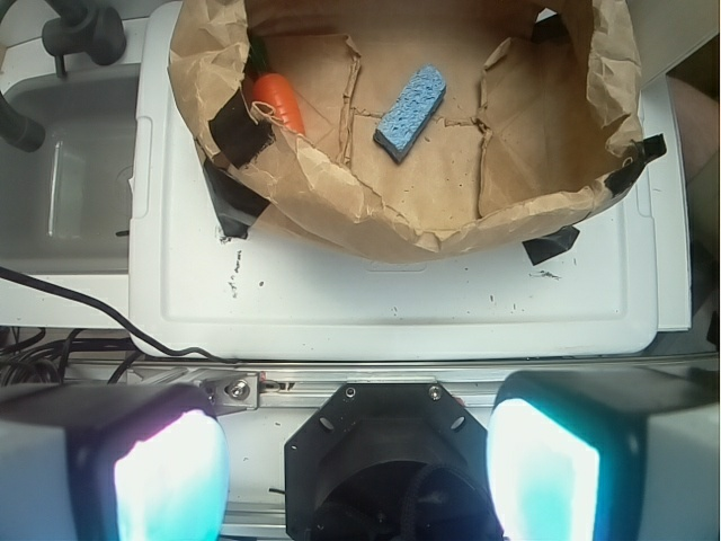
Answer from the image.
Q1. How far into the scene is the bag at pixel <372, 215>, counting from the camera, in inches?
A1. 6.1

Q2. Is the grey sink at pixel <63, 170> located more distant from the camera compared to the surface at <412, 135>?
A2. Yep.

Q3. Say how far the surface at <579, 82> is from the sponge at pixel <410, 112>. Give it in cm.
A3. 12.9

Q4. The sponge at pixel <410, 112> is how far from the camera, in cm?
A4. 26.7

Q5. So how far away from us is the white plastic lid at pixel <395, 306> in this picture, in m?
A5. 0.275

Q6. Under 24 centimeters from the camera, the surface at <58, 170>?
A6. Nope.

